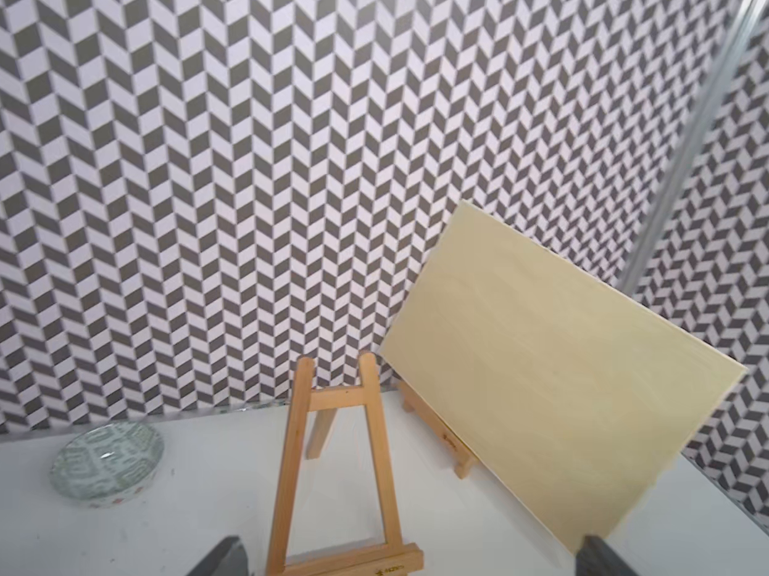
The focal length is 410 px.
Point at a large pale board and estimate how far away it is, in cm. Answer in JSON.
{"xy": [571, 386], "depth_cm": 52.5}
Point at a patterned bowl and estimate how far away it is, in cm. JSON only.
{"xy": [106, 465], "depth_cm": 57.2}
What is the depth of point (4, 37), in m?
0.425
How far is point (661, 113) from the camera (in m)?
0.756
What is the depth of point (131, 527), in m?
0.514
